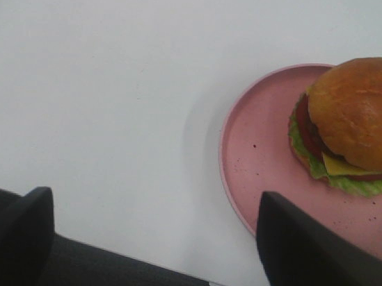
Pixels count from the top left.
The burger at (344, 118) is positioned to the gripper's right.
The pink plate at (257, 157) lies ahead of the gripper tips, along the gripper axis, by 20.5 centimeters.
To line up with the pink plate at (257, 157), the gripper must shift right.
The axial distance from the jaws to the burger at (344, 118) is 16.1 centimeters.
